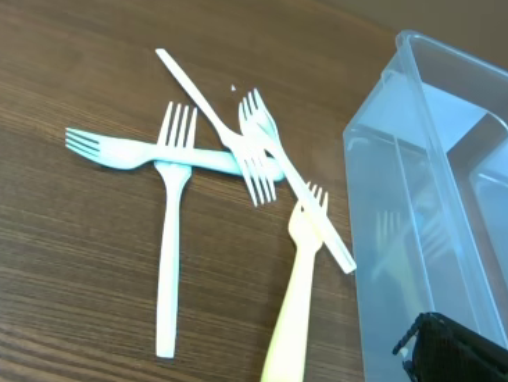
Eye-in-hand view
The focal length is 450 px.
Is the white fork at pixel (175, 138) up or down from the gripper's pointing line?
down

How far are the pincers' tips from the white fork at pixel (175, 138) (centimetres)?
approximately 23.8 centimetres

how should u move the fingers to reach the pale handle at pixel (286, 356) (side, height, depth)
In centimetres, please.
right: 4.6 centimetres; down: 11.9 centimetres; forward: 10.1 centimetres

